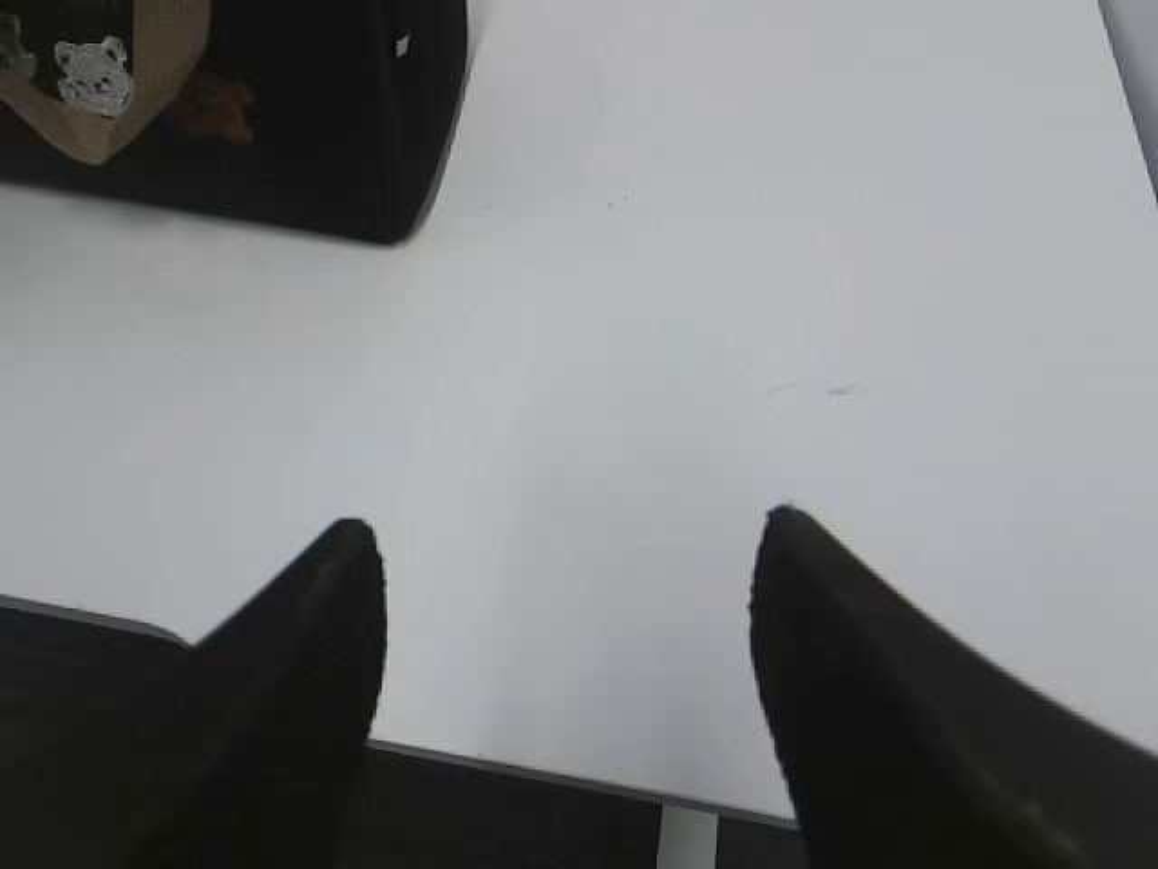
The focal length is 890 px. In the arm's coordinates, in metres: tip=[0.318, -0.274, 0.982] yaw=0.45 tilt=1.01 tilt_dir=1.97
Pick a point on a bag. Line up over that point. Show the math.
Bag: at (328, 127)
Spot straight below the gripper: (517, 832)
Gap right in the image ~ -0.093 m
Gap up in the image ~ 0.277 m
Image right, in the arm's axes = (cos(yaw), sin(yaw)) = (cos(0.45), sin(0.45)) = (0.900, 0.435)
Image up, in the arm's axes = (-sin(yaw), cos(yaw)) = (-0.435, 0.900)
Move = gap right * image right + gap up * image up = -0.093 * (0.900, 0.435) + 0.277 * (-0.435, 0.900) = (-0.204, 0.209) m
Target = tip + move = (0.318, -0.274) + (-0.204, 0.209) = (0.114, -0.065) m
Length of the move = sqrt((-0.204)**2 + 0.209**2) = 0.292 m
Lined up before moving (within 0.02 m)? 0.292 >= 0.02, so no
